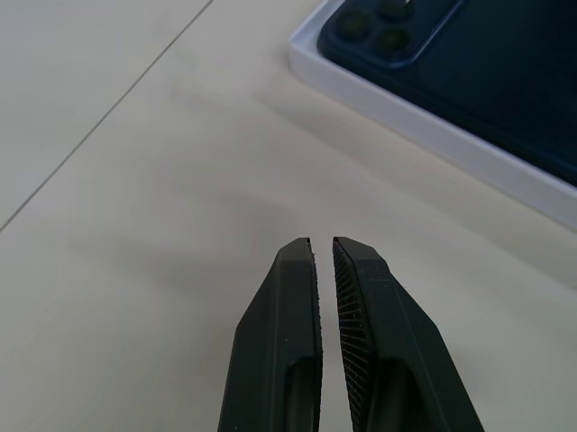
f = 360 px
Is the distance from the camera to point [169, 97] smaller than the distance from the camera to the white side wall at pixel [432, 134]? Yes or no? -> no
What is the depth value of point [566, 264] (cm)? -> 12.8 centimeters
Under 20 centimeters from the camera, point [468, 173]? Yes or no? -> yes
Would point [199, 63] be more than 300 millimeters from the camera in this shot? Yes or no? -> no
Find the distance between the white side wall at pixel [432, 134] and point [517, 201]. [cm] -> 4.2 centimeters
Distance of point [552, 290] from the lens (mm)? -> 126 millimeters
